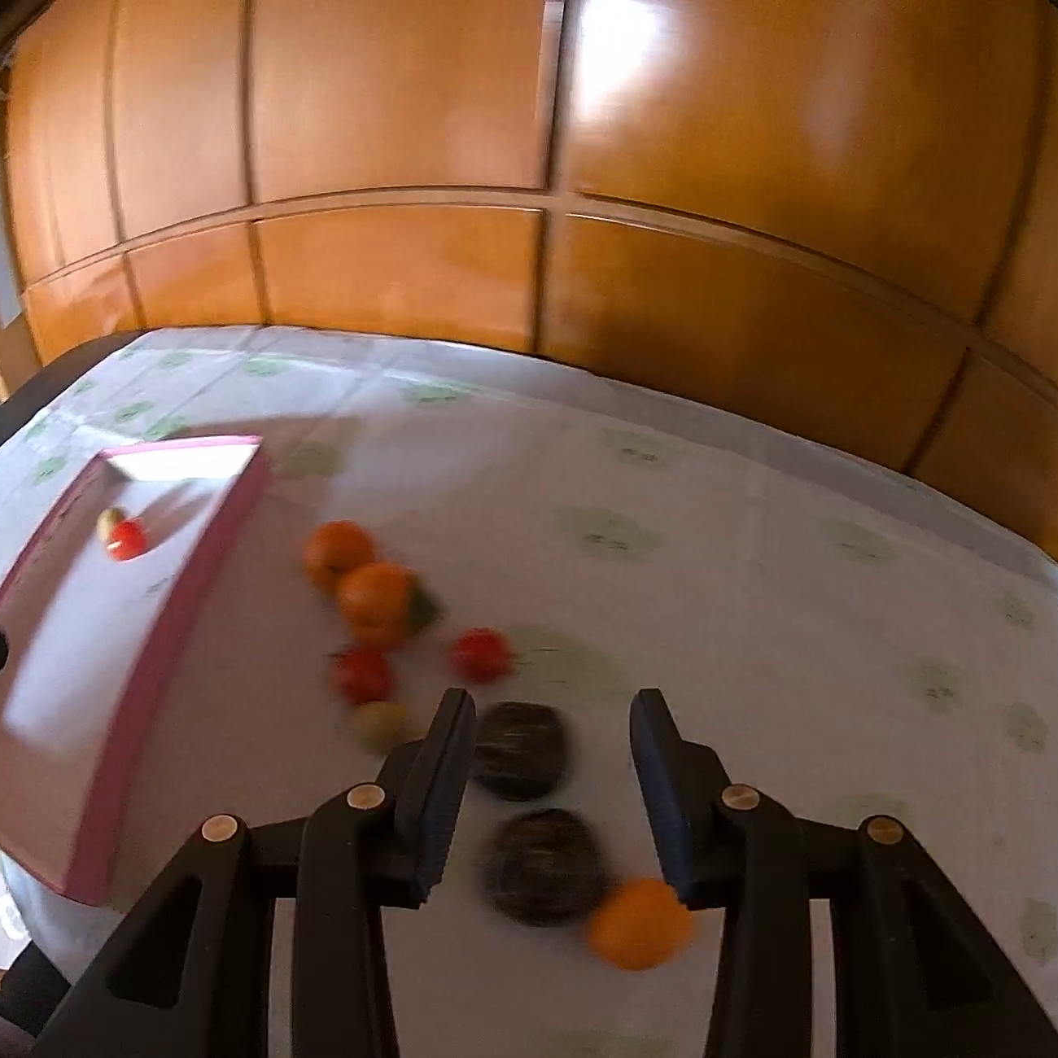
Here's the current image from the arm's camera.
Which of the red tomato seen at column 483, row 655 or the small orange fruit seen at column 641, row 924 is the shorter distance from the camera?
the small orange fruit
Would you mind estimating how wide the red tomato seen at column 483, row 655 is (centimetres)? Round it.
approx. 3 centimetres
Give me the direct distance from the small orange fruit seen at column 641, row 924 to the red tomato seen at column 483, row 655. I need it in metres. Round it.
approx. 0.13 metres
